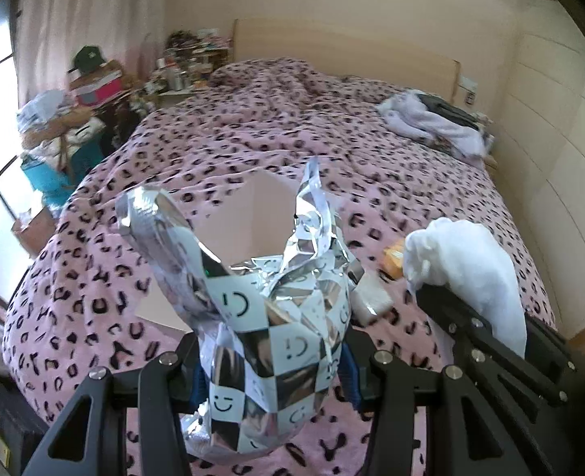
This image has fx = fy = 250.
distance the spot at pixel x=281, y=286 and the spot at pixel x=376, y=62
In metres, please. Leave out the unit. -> 1.819
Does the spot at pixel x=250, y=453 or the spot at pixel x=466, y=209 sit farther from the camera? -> spot at pixel x=466, y=209
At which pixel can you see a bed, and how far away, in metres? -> x=243, y=136, 0.745 meters
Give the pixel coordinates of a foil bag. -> x=267, y=331
